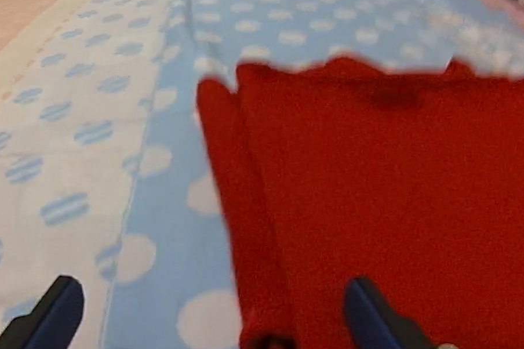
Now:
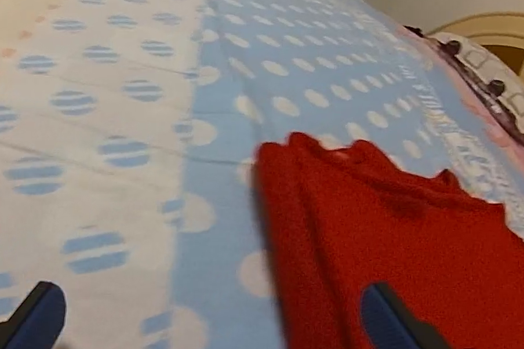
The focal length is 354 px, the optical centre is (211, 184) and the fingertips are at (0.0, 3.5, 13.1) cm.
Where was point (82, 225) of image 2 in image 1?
[56, 193]
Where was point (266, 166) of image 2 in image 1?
[205, 100]
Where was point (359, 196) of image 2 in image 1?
[328, 102]
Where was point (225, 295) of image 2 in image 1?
[174, 218]
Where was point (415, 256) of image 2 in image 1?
[413, 148]
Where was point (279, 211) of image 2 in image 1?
[219, 134]
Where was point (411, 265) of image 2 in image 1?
[408, 157]
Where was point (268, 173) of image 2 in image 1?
[207, 105]
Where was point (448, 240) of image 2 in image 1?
[461, 127]
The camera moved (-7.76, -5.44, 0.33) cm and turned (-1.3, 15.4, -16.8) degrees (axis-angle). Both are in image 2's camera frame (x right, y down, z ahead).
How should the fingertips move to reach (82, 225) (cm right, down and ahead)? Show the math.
In image 1: (56, 193)
Lens distortion: noticeable, but triangulation still works here
With the camera's turn undone = (56, 193) rotated by (1.3, -15.4, 16.8) degrees = (-69, 117)
Disparity in x = -69 − 82 = -151 px
Pixels from centre = -69 − 211 = -280 px
Depth = (focal length × move right − pixels from centre × move ahead) / disparity = (354 × (-7.76) − (-280) × 0.33) / (-151) = (-2747.04 − (-92.4)) / (-151) = -2654.64 / (-151) = 17.6 cm
Right of the camera ≈ -6.7 cm
Down from the camera ≈ 2.2 cm
Offset = (right, down, depth) − fingertips = (-6.7, 2.2, 17.6) − (0.0, 3.5, 13.1) = (-6.7, -1.3, 4.5) cm
Would the fingertips close on that exact spot? no
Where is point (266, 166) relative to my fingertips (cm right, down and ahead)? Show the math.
In image 1: (205, 100)
Lens distortion: small
With the camera's turn undone = (205, 100) rotated by (1.3, -15.4, 16.8) degrees = (135, 76)
Disparity in x = 135 − 266 = -131 px
Pixels from centre = 135 − 211 = -76 px
Depth = (focal length × move right − pixels from centre × move ahead) / disparity = (354 × (-7.76) − (-76) × 0.33) / (-131) = (-2747.04 − (-25.08)) / (-131) = -2721.96 / (-131) = 20.8 cm
Right of the camera = (x − centre x) × depth / focal length = (266 − 211) × 20.8 / 354 = 3.2 cm
Down from the camera = (y − centre y) × depth / focal length = (166 − 184) × 20.8 / 354 = -1.1 cm
Offset = (right, down, depth) − fingertips = (3.2, -1.1, 20.8) − (0.0, 3.5, 13.1) = (3.2, -4.6, 7.7) cm
Would the fingertips close on that exact spot? no
